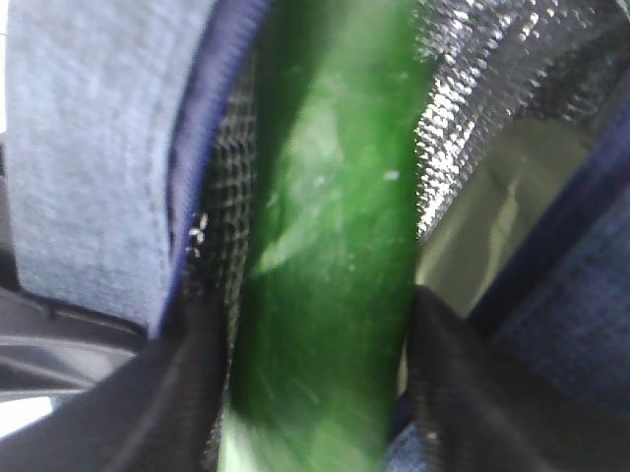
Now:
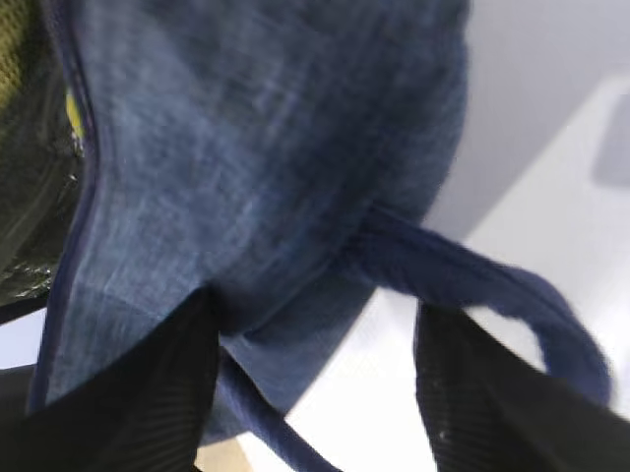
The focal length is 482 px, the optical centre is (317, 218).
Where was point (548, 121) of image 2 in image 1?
out of view
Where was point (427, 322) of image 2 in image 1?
on the gripper
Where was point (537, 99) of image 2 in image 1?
out of view
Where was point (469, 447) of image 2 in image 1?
on the gripper
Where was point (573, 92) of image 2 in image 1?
out of view
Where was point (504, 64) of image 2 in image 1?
out of view
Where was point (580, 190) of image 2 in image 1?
out of view
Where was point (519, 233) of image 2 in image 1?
out of view
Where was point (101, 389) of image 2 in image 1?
on the gripper
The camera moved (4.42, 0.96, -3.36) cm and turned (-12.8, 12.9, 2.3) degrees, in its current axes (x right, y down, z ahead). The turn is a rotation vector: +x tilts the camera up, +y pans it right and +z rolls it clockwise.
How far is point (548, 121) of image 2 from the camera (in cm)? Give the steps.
Same point in image 1: out of view, so can't triangulate
Depth by eye ~ 18.6 cm
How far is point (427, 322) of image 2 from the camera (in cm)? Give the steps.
Same point in image 1: it moves with the camera, so can't triangulate
Depth by eye ~ 10.2 cm
